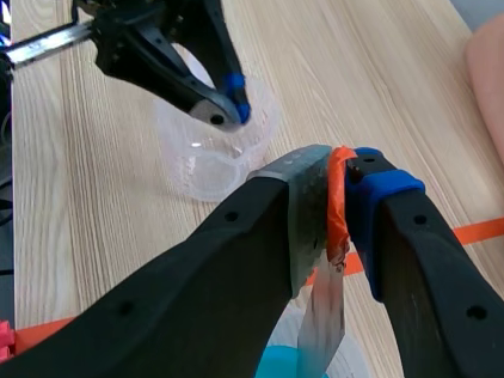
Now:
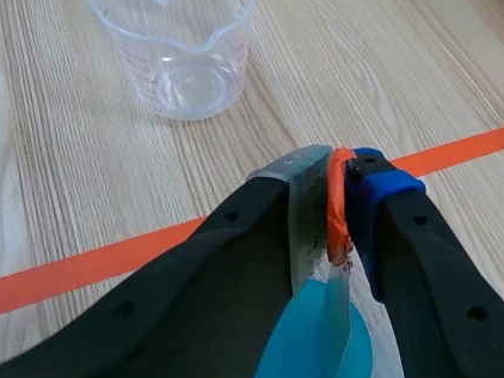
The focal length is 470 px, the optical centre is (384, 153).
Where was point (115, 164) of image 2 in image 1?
[146, 233]
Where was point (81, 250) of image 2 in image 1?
hidden
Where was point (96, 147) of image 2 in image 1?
[132, 217]
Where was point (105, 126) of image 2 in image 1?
[141, 198]
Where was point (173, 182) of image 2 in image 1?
hidden
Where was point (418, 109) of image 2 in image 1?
hidden
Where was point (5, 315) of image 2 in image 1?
hidden
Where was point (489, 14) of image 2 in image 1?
[459, 125]
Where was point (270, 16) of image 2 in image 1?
[280, 111]
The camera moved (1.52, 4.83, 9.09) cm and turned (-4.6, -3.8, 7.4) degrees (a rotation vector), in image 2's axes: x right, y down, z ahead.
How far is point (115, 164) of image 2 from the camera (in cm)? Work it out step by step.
Same point in image 1: (146, 233)
Lens distortion: small
Without the rotation = (146, 233) rotated by (4.6, 3.8, -7.4) degrees = (196, 220)
Disparity in x = 196 - 115 = 81 px
Pixels from centre = 196 - 384 = -188 px
Depth = (focal length * move right - pixels from centre * move ahead) / disparity = (470 * 1.52 - (-188) * 9.09) / 81 = (714.4 - (-1708.92)) / 81 = 2423.32 / 81 = 29.9 cm
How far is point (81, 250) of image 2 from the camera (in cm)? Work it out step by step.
Same point in image 1: hidden, so can't triangulate
Depth ~ 26.2 cm
